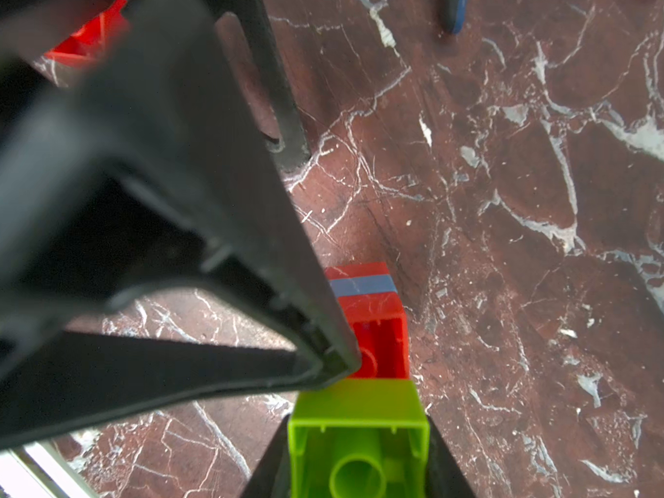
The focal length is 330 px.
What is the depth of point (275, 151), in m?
0.149
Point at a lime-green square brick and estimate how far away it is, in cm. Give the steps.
Location: (358, 425)
Endpoints: (290, 460), (426, 460)
Apparent size = 426 − 290 = 136 px
True size ≈ 3.2 cm
Distance = focal length × true size ÷ apparent size = 330 × 3.2 ÷ 136 = 7.8 cm
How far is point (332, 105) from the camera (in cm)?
17.8
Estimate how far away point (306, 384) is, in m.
0.080
